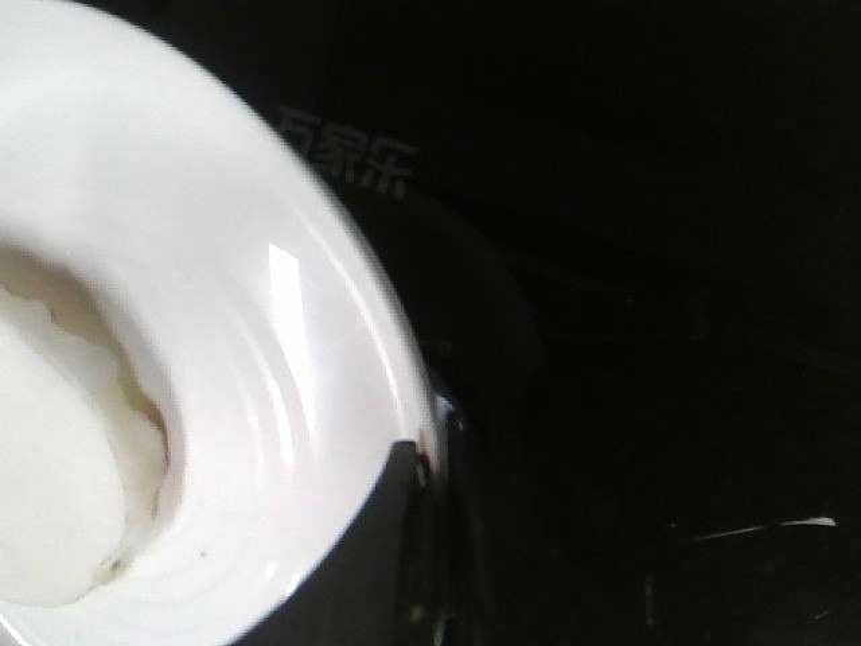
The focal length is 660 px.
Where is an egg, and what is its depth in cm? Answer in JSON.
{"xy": [54, 471], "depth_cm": 14.3}
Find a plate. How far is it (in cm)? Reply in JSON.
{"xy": [271, 283], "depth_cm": 12.4}
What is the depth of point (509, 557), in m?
0.07
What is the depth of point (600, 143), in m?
0.17
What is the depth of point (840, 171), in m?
0.15
